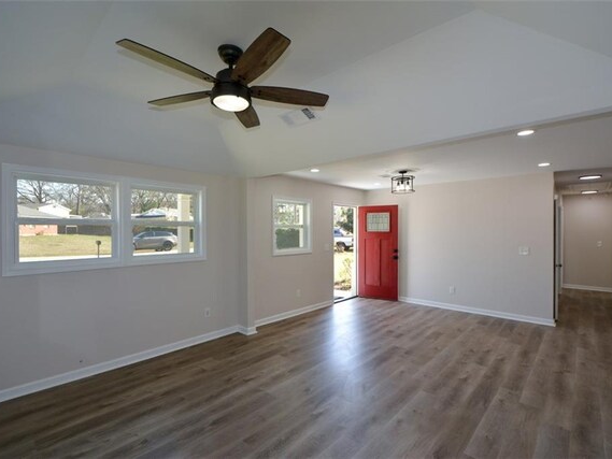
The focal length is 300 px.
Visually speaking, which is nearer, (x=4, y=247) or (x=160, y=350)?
(x=4, y=247)

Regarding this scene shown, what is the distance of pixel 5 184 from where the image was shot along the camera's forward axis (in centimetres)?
279

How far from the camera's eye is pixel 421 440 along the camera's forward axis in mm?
2195

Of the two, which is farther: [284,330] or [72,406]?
[284,330]

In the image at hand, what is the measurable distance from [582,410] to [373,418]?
178 centimetres

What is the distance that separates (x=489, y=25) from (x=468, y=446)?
2.76 metres

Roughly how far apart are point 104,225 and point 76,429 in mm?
1951

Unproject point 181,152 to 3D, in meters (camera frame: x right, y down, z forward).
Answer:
(-1.47, -0.91, 3.61)

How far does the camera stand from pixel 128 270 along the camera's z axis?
3546 millimetres

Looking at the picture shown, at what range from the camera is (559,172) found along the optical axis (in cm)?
468

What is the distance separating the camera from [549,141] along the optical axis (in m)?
3.15

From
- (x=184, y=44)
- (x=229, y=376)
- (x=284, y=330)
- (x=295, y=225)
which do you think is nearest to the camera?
(x=184, y=44)

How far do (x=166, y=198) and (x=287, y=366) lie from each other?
8.45ft

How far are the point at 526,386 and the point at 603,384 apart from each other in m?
0.77

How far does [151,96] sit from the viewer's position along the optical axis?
2.68 metres

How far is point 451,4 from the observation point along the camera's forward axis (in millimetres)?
1610

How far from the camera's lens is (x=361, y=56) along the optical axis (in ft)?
6.94

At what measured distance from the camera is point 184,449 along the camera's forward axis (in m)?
2.15

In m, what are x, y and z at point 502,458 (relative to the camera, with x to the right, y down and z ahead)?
(1.32, 1.53, 2.01)

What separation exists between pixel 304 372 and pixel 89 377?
2225mm

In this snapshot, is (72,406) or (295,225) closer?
(72,406)

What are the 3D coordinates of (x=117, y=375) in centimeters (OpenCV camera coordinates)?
(-198, 155, 325)

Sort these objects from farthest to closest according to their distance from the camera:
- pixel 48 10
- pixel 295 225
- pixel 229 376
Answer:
pixel 295 225 > pixel 229 376 > pixel 48 10
